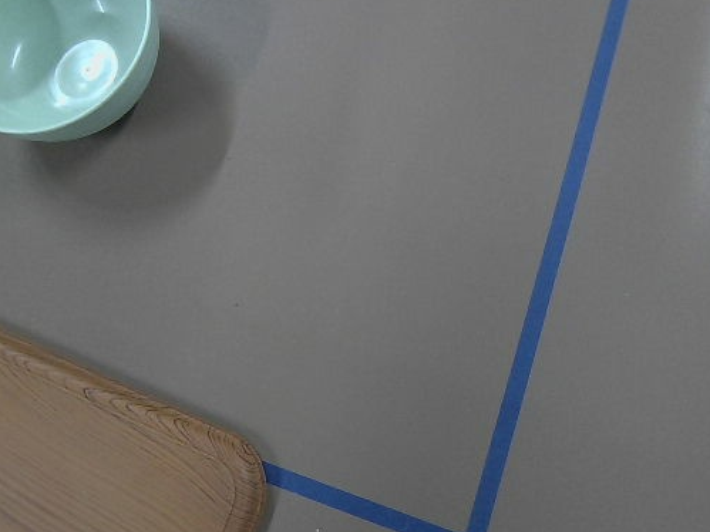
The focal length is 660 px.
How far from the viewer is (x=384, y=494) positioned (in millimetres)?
356

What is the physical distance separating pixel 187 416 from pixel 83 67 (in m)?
0.24

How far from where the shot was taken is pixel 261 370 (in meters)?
0.38

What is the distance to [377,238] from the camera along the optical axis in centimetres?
38.6

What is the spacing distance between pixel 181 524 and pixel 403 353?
14.8cm

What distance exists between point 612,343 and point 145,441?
10.15 inches

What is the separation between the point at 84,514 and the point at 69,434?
4.3 cm

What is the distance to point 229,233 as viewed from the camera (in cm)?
39.7

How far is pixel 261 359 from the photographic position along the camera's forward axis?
379mm

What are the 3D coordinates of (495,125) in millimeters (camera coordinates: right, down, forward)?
(84, -83, 392)

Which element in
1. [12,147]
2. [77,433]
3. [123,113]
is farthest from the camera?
[12,147]

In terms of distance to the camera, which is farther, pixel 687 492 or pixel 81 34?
pixel 81 34

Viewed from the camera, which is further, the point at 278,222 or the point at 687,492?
the point at 278,222

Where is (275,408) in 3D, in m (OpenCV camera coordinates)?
(-0.045, 0.080, 0.372)

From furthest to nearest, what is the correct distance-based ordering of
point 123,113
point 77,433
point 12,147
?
point 12,147 → point 123,113 → point 77,433

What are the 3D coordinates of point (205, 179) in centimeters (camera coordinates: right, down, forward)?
(-9.3, -5.3, 40.6)

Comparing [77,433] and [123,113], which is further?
[123,113]

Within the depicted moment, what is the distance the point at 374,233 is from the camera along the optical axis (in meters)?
0.39

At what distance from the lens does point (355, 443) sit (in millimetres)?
364

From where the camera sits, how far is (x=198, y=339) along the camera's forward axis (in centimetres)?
38.5

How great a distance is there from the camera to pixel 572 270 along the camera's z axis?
14.56 inches

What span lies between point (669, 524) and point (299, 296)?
0.23m

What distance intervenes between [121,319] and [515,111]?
26.5 cm
